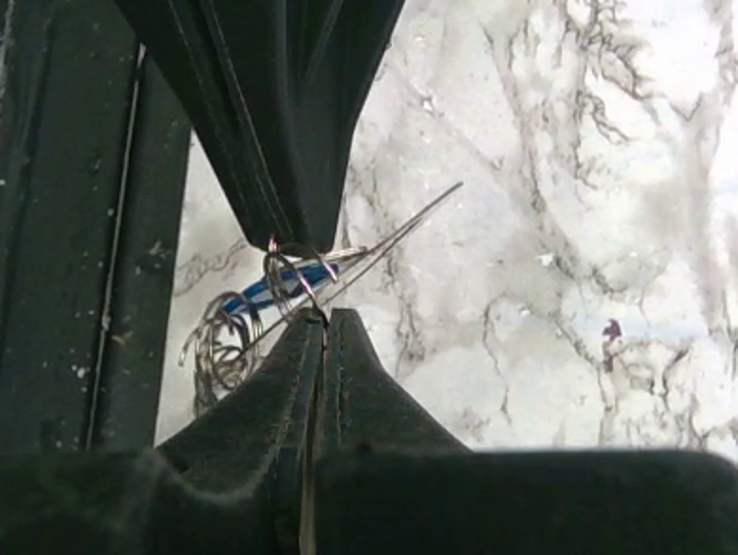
[request] Judge whether point 536,438 lies more than 150 mm away from the camera. Write 1 for yes and 0 for no.
[reply] 1
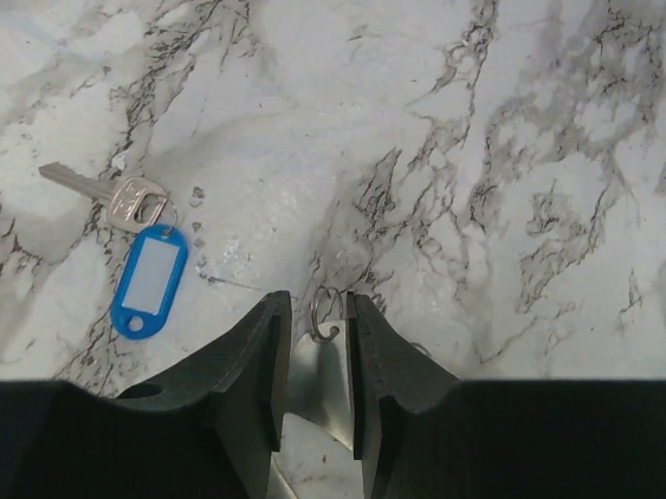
[request] Judge whether point 370,27 lies more than 410 mm away from the camera. Write 1 for yes and 0 for no.
[reply] 0
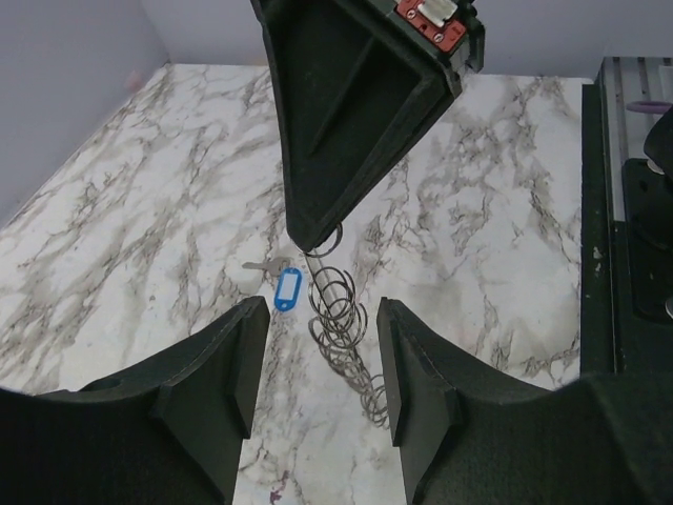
[request] Judge whether point 385,299 lies more than 800 mm away from the camera. Write 1 for yes and 0 for no.
[reply] 0
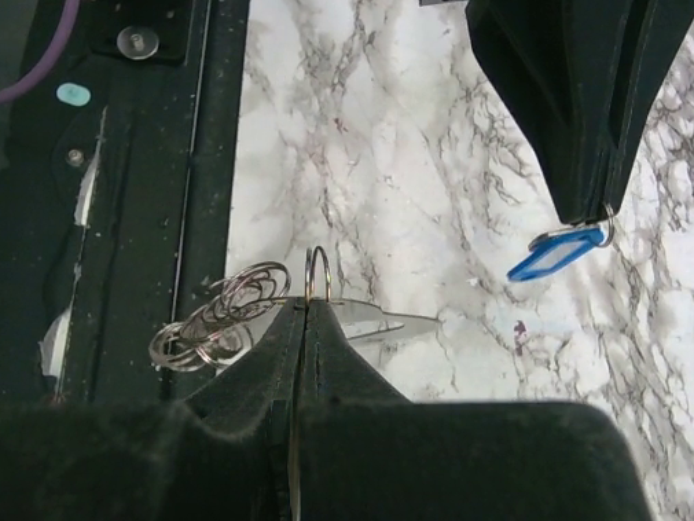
[request] Judge whether point 147,201 lies more than 620 mm away from the camera. Write 1 for yes and 0 for no.
[reply] 0
